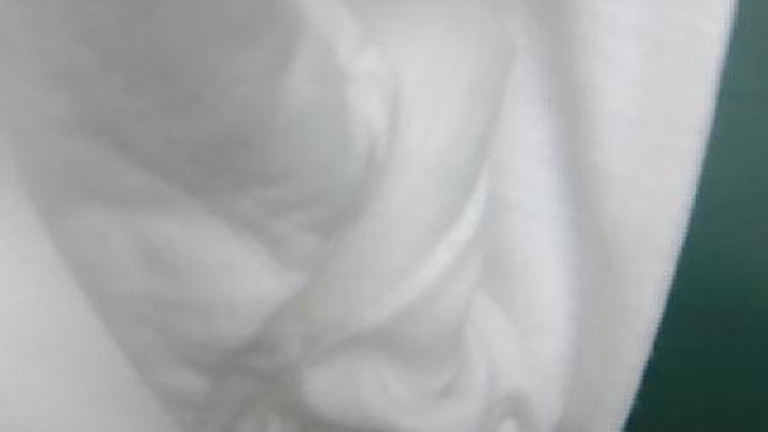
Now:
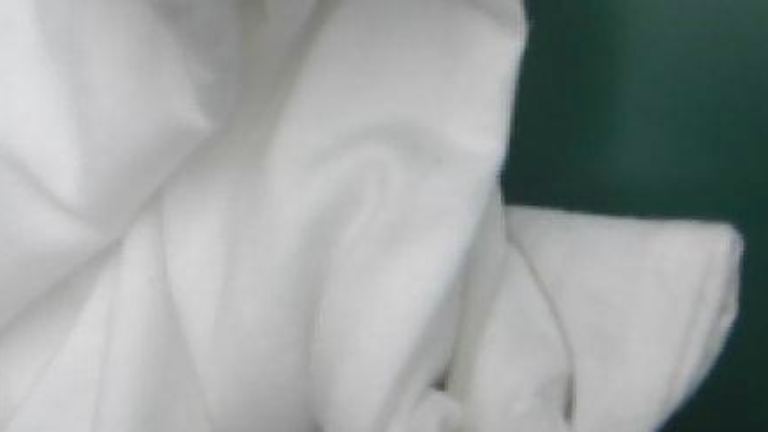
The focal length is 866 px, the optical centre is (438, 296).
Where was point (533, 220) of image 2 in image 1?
moved
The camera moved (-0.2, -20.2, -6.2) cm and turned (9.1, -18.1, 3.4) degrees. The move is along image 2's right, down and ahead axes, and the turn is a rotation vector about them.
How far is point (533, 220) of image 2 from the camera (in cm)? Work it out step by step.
Match in image 1: it moved, so can't triangulate
Estimated depth ~ 11.7 cm
